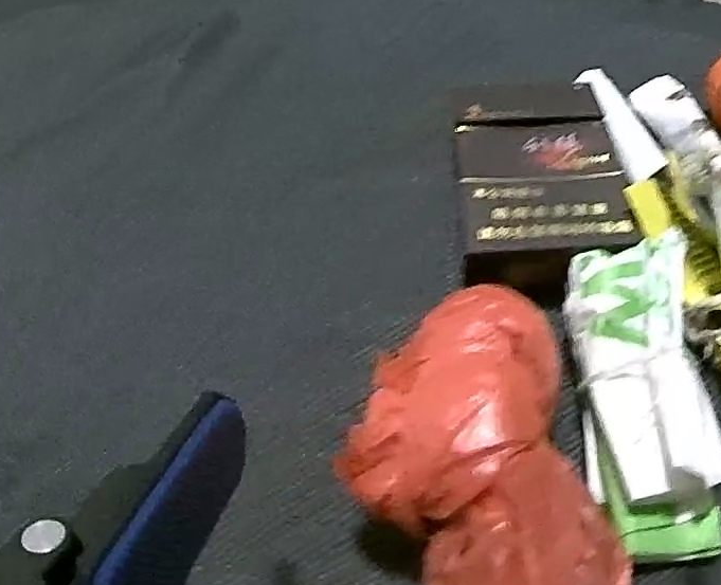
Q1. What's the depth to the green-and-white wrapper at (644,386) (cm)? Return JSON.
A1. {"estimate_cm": 12.6}

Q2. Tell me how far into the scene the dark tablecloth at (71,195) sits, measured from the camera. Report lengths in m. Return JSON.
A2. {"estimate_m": 0.225}

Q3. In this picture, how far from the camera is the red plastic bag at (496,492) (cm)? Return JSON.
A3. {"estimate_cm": 10.3}

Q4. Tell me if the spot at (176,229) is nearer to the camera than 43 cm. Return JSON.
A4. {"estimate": true}

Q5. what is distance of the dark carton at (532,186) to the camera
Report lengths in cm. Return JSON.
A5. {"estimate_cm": 17.2}

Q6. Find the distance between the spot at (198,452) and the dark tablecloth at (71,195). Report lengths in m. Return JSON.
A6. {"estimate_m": 0.162}

